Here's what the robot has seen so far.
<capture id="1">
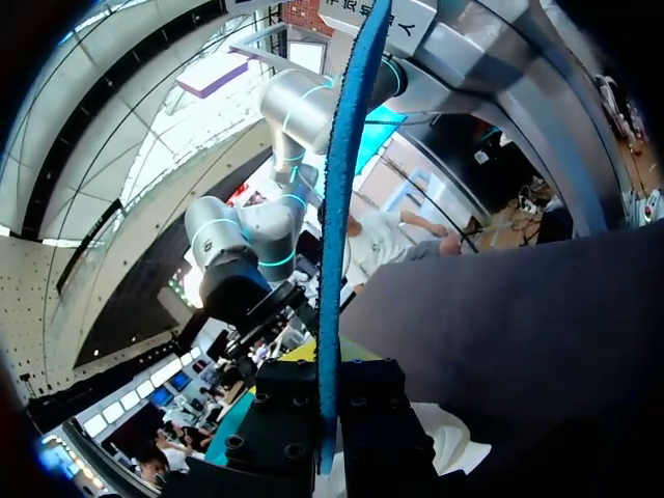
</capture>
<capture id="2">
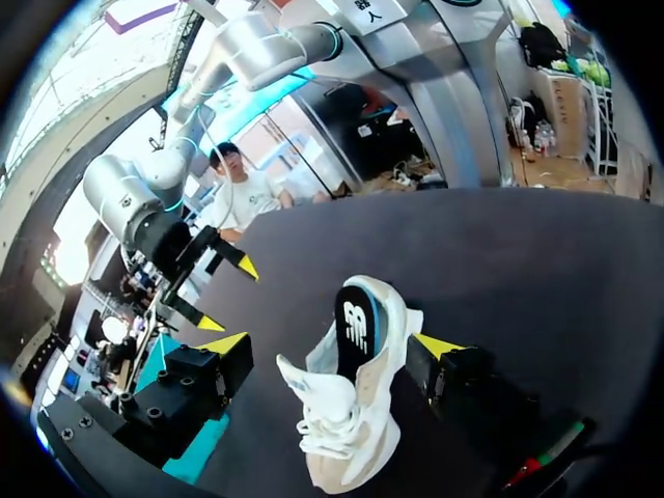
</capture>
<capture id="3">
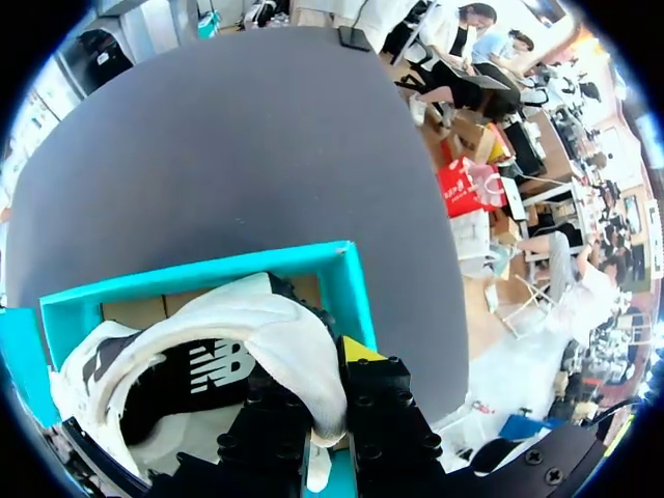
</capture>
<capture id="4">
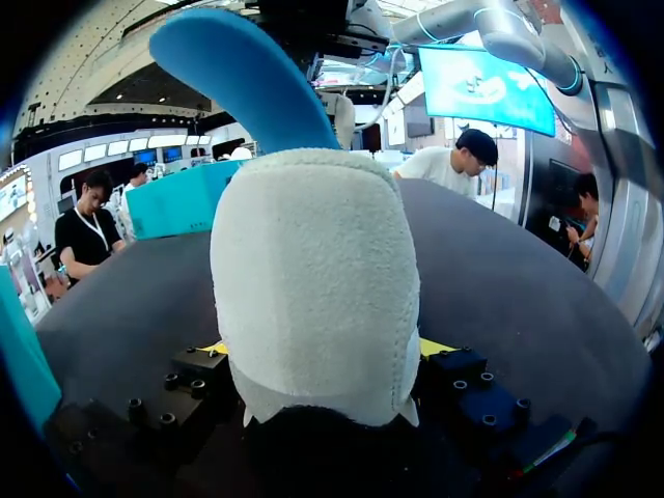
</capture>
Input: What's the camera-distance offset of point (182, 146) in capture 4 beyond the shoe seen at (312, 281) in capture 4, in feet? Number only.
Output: 17.5
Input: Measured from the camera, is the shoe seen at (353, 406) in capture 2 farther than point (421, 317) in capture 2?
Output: no
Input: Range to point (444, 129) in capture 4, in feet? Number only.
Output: 12.1
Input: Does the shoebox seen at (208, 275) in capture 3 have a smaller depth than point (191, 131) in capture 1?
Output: yes
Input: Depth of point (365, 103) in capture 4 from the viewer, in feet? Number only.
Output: 17.6
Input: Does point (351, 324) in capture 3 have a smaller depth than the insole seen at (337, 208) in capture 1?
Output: no
